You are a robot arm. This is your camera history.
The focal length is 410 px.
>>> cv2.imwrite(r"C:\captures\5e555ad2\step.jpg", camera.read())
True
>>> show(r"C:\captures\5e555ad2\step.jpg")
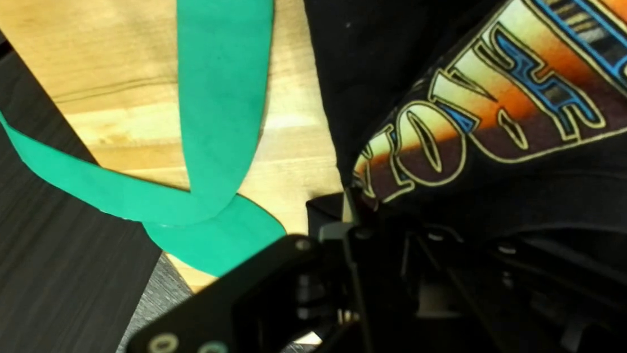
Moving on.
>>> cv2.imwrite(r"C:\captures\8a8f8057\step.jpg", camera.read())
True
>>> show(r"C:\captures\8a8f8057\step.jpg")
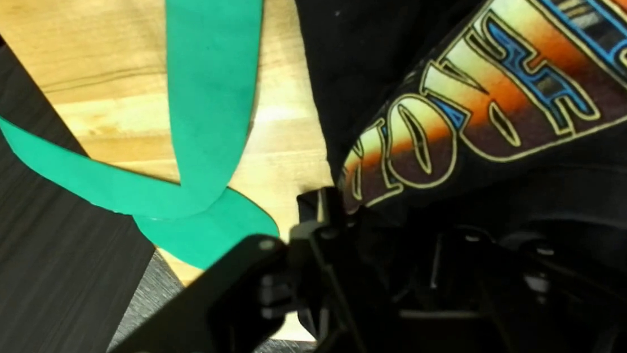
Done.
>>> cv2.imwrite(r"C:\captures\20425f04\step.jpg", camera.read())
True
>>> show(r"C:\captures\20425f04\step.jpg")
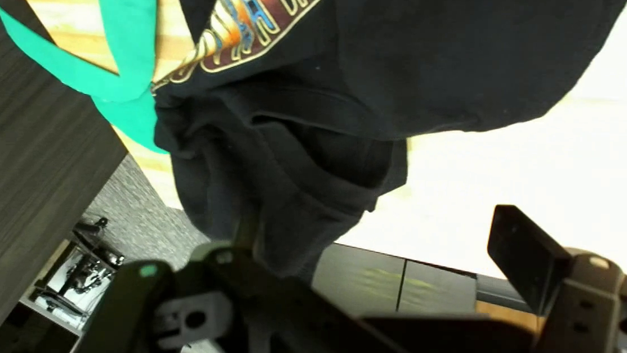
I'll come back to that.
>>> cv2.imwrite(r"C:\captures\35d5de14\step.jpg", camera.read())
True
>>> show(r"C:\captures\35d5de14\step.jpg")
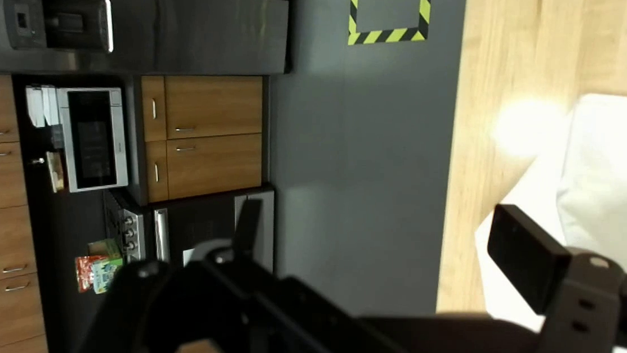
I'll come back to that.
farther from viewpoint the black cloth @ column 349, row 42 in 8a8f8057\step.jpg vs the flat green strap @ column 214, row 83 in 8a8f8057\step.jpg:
the flat green strap
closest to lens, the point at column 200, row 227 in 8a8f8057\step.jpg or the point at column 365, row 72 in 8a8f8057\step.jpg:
the point at column 365, row 72 in 8a8f8057\step.jpg
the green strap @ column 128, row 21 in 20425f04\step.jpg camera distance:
33.3 centimetres
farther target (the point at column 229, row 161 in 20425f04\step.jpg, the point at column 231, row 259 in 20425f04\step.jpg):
the point at column 229, row 161 in 20425f04\step.jpg
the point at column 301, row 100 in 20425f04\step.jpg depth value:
25.8 centimetres
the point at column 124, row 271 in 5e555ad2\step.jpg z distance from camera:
64.1 centimetres
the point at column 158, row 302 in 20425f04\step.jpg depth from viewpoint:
9.6 centimetres
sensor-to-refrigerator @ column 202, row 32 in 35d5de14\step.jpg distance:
202.9 centimetres
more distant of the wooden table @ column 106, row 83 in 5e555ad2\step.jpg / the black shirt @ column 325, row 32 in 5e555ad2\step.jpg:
the wooden table
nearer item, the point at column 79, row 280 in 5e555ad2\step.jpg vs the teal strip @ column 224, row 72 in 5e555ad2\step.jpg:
the teal strip @ column 224, row 72 in 5e555ad2\step.jpg
